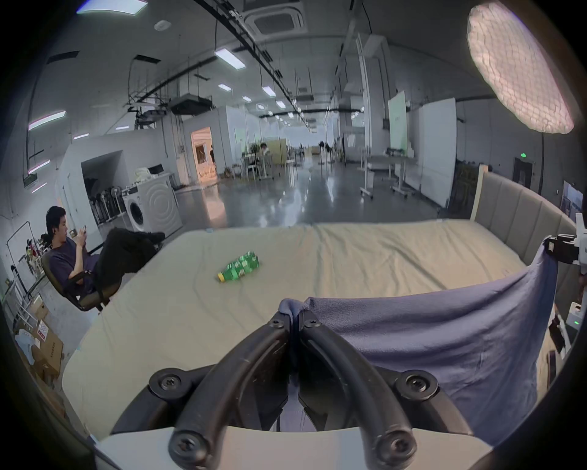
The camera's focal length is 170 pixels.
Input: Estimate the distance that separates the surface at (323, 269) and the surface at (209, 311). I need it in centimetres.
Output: 40.2 cm
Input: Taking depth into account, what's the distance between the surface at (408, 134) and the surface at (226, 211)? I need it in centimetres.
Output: 420.6 cm
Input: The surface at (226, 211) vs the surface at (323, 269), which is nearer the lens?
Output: The surface at (323, 269)
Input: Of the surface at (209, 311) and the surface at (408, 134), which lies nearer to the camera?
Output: The surface at (209, 311)
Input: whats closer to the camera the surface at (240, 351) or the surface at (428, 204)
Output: The surface at (240, 351)
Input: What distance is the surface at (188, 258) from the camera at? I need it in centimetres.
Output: 73.2 cm
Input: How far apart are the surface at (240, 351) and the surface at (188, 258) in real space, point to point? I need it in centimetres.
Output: 82.6 cm
